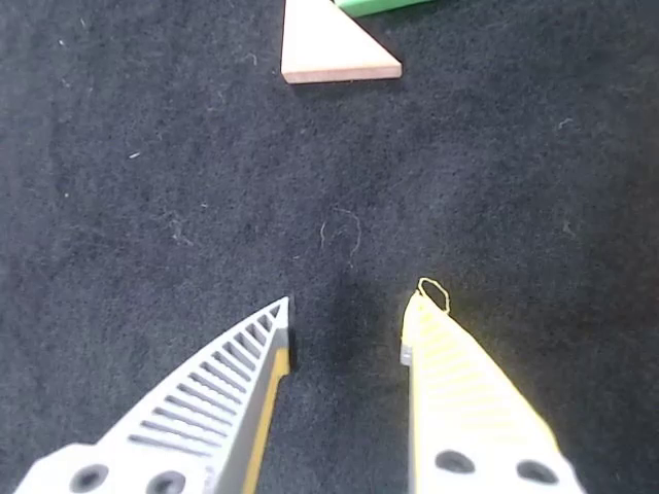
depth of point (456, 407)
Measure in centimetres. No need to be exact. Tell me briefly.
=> The distance from the camera to point (456, 407) is 9 centimetres.
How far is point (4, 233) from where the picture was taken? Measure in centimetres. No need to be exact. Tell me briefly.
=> The camera is separated from point (4, 233) by 18 centimetres.
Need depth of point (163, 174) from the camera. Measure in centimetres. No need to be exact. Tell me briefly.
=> Looking through the camera, point (163, 174) is about 16 centimetres away.
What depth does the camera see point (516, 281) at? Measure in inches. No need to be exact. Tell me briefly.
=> In camera coordinates, point (516, 281) has a depth of 5 inches.
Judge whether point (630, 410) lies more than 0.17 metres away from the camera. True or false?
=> false
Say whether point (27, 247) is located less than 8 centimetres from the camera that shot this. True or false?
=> false
